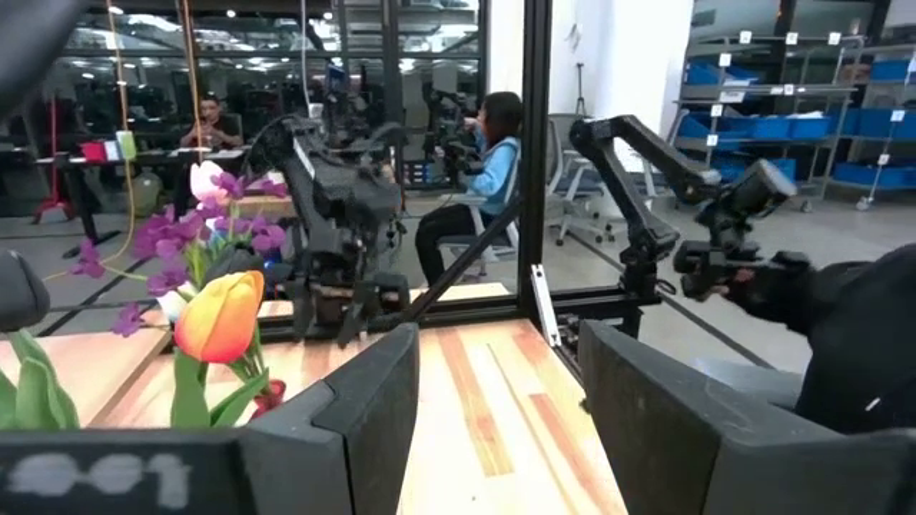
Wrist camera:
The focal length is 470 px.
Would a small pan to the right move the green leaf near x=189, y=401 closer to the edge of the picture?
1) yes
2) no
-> 1
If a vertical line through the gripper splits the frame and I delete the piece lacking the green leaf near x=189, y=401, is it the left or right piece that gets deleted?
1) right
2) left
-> 1
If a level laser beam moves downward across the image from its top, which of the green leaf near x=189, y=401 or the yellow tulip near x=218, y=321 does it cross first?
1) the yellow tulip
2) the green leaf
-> 1
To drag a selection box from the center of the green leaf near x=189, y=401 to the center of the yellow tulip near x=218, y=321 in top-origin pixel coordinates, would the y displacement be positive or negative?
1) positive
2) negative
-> 2
